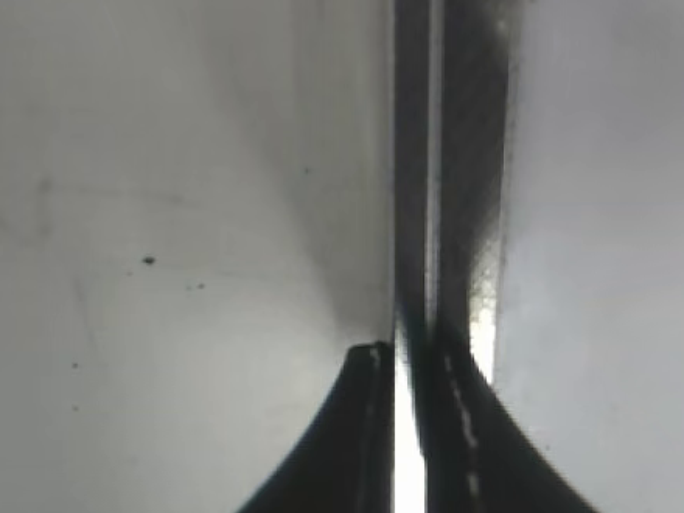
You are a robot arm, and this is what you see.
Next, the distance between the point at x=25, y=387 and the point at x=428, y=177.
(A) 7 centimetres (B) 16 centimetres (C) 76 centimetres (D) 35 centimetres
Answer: A
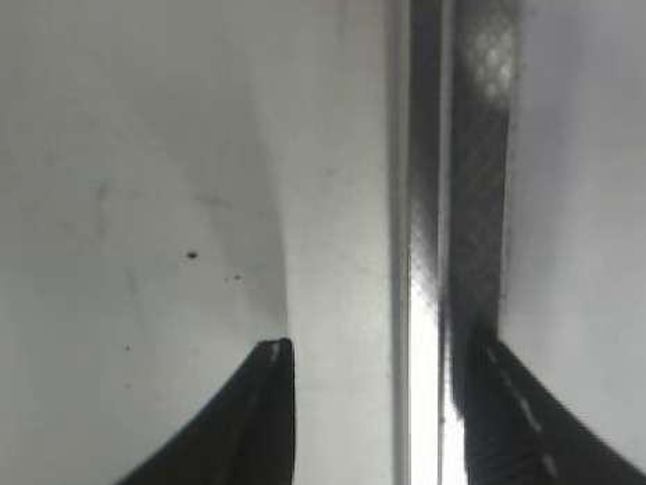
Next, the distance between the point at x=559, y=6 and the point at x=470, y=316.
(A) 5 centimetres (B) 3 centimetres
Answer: A
